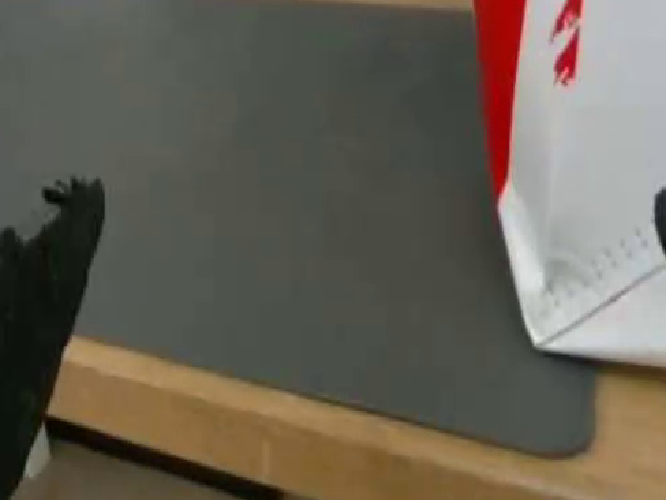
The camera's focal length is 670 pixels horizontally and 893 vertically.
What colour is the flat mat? The mat is dark grey.
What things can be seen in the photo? A mat, a wooden surface, a bag and gripper tips
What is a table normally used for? Putting things on
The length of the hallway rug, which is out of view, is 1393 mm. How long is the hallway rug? The hallway rug is 1393 mm long.
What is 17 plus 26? 43
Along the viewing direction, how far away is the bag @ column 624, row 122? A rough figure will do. 21 cm.
